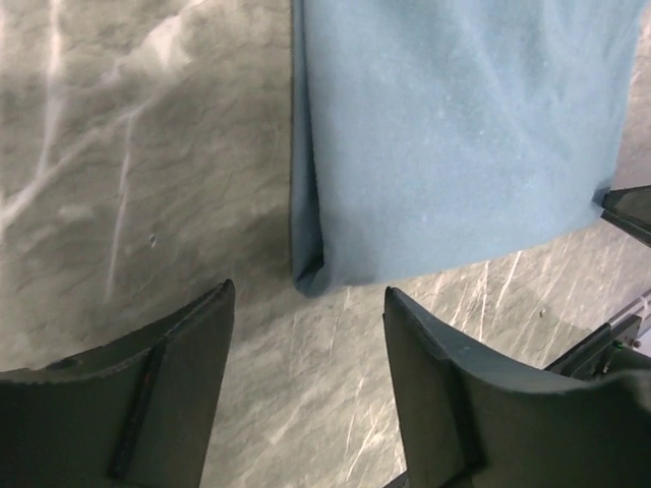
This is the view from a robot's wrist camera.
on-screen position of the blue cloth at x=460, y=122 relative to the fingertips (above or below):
Above.
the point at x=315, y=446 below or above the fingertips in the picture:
Below.
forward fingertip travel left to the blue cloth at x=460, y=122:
90 mm.
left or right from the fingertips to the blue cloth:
Right.
